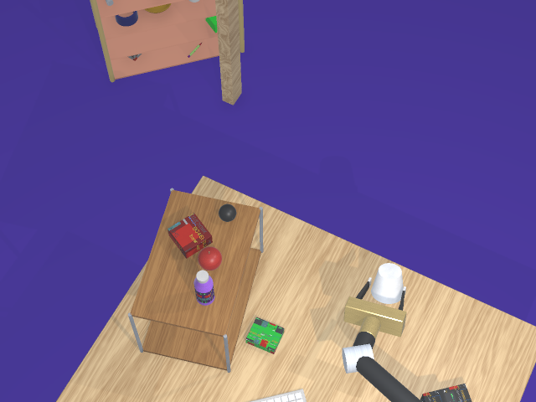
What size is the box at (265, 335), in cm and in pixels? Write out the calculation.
Actual size: about 8.6 cm
Edges: (250, 329), (279, 341)
Size in the image = sqrt((279 - 250)^2 + (341 - 329)^2) = 31 px
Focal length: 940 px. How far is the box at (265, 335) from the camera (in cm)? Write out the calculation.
Depth = focal length * actual size / size in the image = 940 * 8.6 / 31 = 260.8 cm
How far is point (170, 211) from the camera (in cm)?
251.7
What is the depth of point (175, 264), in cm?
243.9
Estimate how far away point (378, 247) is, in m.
3.675
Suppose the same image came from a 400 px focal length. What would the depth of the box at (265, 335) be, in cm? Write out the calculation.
Depth = focal length * actual size / size in the image = 400 * 8.6 / 31 = 111.0 cm
